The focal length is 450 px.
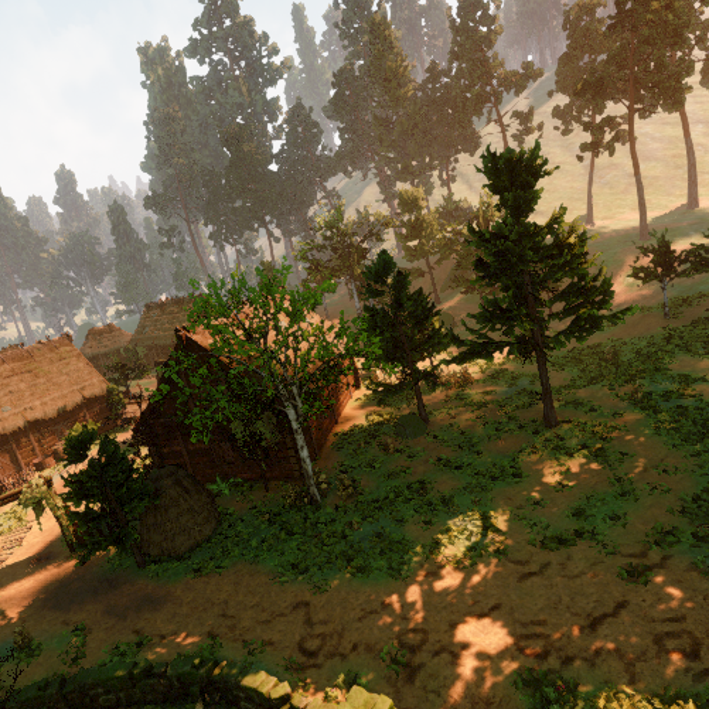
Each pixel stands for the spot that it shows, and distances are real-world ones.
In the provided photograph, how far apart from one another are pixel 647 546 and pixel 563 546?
211cm

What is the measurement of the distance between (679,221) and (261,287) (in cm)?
4806

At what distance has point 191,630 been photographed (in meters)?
14.2

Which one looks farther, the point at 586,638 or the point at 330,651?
the point at 330,651

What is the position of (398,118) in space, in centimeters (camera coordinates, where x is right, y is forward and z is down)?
(618, 6739, -3478)

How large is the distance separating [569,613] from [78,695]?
1307 cm

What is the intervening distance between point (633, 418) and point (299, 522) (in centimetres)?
1416

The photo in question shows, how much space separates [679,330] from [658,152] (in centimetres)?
5704

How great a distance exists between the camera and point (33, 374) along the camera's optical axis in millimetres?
32183

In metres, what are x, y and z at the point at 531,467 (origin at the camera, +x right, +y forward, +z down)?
(6.76, 18.04, 4.38)

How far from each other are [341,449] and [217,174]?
224 ft

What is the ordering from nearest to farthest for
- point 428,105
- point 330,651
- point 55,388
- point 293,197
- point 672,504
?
point 330,651 → point 672,504 → point 55,388 → point 428,105 → point 293,197

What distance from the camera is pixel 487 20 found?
5748 cm

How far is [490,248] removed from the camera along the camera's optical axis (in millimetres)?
17290

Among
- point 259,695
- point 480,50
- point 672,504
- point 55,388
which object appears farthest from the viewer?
point 480,50

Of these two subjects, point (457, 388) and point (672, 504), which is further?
point (457, 388)

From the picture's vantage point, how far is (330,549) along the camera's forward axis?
16178mm

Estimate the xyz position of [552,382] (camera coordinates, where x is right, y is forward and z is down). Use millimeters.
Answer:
(10875, 25970, 1571)

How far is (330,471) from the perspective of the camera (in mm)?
21271

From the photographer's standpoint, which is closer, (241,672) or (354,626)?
(241,672)

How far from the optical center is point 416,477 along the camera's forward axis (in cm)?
1943

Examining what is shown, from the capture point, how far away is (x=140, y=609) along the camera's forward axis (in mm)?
15301

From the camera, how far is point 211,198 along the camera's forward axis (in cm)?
7723
